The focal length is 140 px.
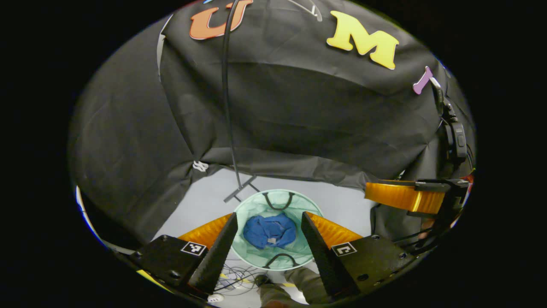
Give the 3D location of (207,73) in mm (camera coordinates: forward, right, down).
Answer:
(436, -283, -407)

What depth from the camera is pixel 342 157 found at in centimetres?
77.7

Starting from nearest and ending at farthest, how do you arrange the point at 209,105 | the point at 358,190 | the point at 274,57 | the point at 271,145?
the point at 274,57, the point at 209,105, the point at 271,145, the point at 358,190

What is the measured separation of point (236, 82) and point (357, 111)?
0.549 meters

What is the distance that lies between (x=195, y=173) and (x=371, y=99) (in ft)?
4.032

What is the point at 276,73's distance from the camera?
42.7 centimetres

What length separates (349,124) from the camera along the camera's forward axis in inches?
22.53

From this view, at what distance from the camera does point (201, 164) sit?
3.046 feet

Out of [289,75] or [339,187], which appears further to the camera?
[339,187]

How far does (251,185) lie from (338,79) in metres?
0.915

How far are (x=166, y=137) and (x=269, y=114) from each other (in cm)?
63.2

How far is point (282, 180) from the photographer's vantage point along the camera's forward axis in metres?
1.025

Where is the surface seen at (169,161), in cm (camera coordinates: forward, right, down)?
(73.5, -70.5, 3.3)

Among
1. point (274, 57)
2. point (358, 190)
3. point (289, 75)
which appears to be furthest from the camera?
point (358, 190)

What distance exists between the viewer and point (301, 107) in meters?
0.543

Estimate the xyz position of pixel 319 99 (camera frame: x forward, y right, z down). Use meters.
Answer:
(0.495, 0.195, -0.271)

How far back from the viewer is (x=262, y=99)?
0.535 m

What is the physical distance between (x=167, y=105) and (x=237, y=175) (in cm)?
63.5

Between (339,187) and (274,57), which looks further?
(339,187)

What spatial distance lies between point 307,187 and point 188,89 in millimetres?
1064

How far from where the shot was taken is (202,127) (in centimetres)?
70.6

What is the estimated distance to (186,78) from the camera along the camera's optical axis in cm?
44.4

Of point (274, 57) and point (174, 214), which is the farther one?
point (174, 214)
